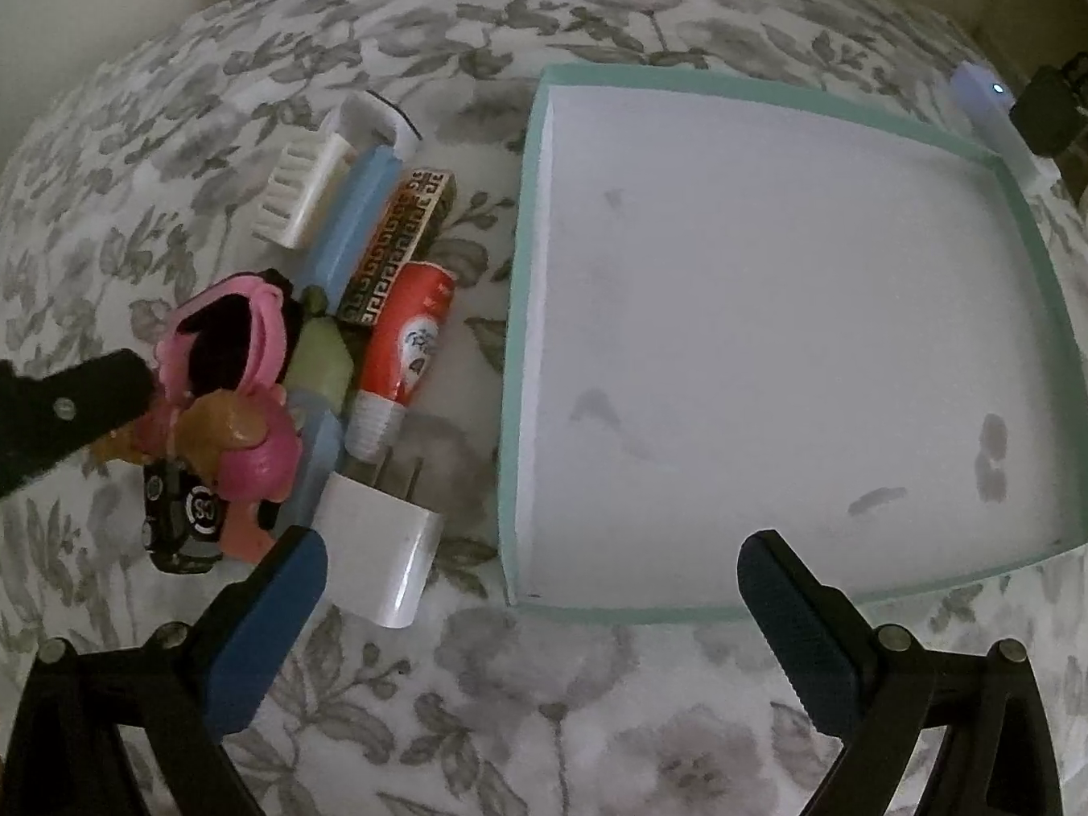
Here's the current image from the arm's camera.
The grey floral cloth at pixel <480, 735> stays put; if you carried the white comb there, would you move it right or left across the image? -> right
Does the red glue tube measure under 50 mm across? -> yes
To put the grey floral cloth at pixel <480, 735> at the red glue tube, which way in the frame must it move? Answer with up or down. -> up
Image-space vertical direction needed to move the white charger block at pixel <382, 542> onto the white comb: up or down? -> up
